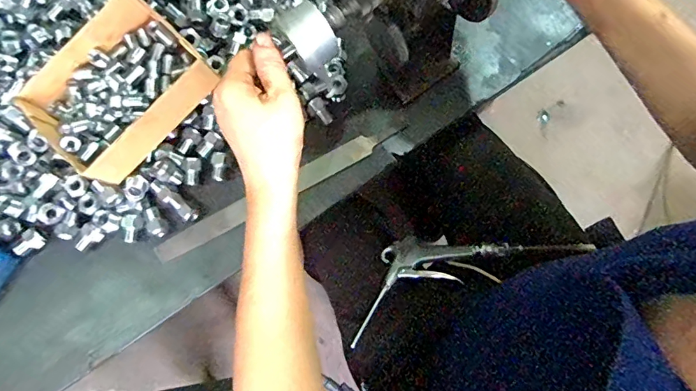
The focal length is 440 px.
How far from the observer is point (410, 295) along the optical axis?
58.3 centimetres

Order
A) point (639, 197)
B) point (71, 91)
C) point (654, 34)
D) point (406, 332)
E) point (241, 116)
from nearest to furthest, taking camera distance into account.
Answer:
point (241, 116)
point (654, 34)
point (71, 91)
point (406, 332)
point (639, 197)

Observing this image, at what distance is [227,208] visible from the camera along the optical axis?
18.56 inches

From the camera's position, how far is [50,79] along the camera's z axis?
0.444 metres

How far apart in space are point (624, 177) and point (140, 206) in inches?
43.95

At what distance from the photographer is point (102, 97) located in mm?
437

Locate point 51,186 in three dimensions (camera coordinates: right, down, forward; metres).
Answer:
(-0.300, -0.009, 0.448)

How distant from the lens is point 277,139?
31.5cm

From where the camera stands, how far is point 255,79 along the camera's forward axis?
0.329m

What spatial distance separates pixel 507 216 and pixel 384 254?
0.558ft

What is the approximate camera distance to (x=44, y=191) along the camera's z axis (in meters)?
0.449

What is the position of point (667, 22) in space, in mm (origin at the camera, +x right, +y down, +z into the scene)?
(265, -144, 368)

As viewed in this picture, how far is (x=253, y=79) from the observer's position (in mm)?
326

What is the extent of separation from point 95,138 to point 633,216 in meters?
1.166

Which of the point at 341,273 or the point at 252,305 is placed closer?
the point at 252,305

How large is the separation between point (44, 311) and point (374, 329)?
0.371 metres

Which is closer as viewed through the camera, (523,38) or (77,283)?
(77,283)

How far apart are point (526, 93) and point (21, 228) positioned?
1090mm

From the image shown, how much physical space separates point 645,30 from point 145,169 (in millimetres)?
482

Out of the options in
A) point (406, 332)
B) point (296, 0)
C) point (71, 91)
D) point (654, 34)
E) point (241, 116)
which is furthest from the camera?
point (406, 332)

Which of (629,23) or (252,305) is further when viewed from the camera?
(629,23)

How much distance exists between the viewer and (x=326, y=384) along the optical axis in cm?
49.3

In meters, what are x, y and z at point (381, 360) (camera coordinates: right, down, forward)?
(0.042, 0.206, 0.553)
